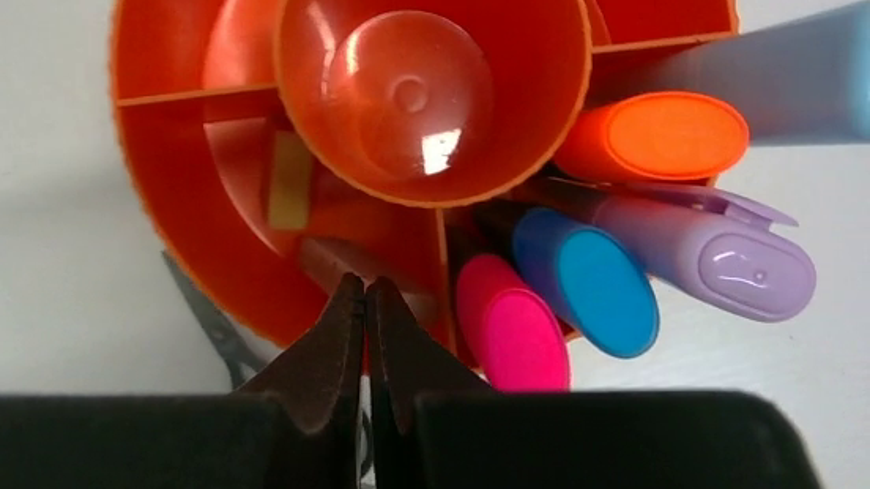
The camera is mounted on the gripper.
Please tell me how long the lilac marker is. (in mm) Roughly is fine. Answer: 54 millimetres
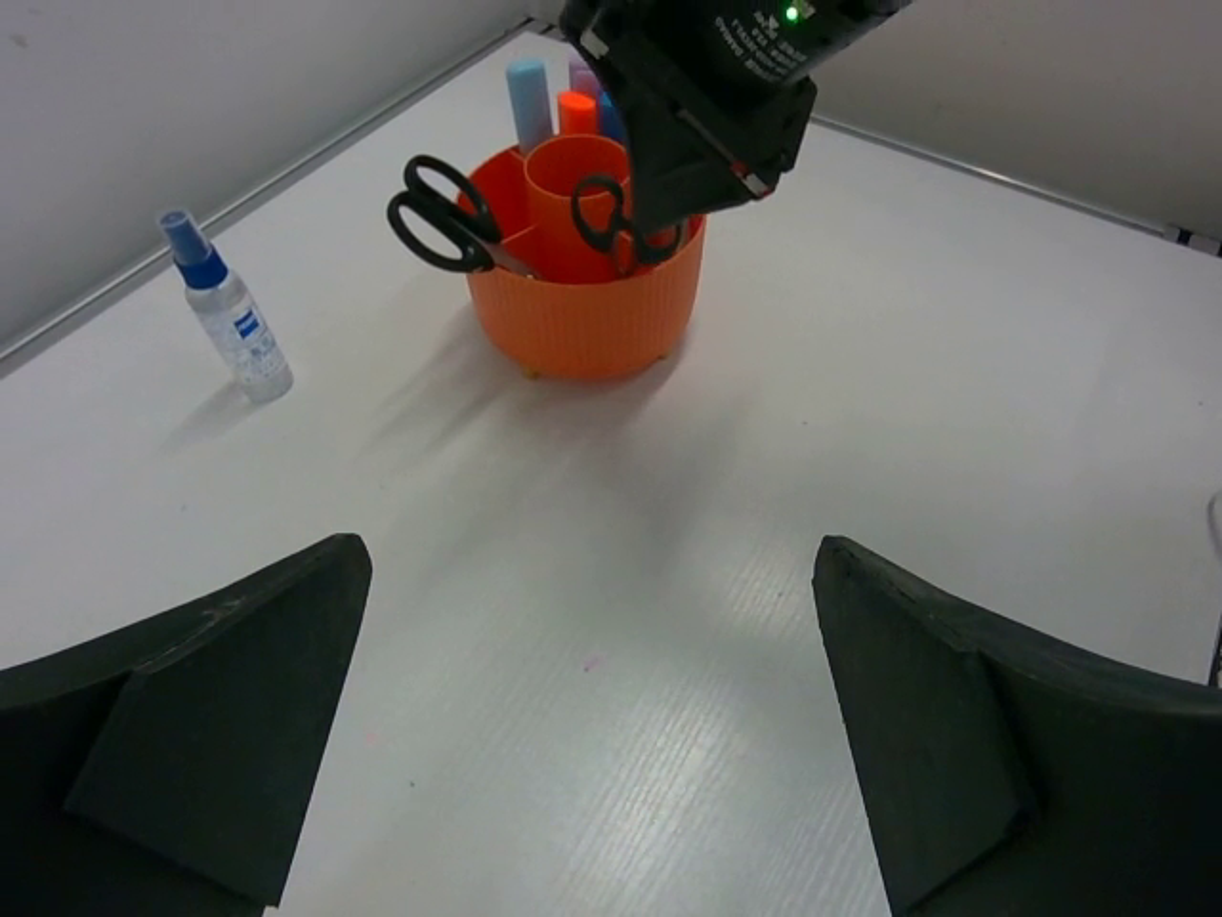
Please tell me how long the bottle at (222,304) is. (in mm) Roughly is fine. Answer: 125 millimetres
